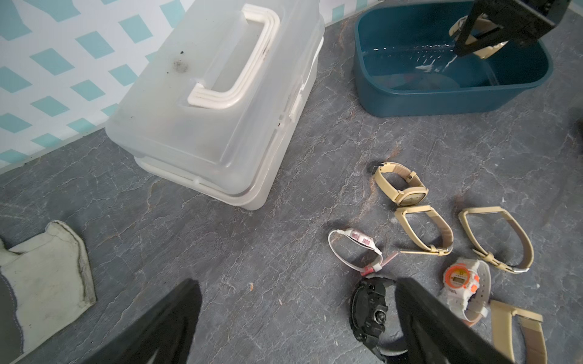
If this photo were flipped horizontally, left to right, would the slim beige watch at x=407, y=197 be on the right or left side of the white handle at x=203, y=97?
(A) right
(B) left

B

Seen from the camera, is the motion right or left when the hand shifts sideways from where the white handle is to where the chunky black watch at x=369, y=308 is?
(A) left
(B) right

B

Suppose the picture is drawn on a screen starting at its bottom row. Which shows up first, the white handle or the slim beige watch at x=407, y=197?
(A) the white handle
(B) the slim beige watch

B

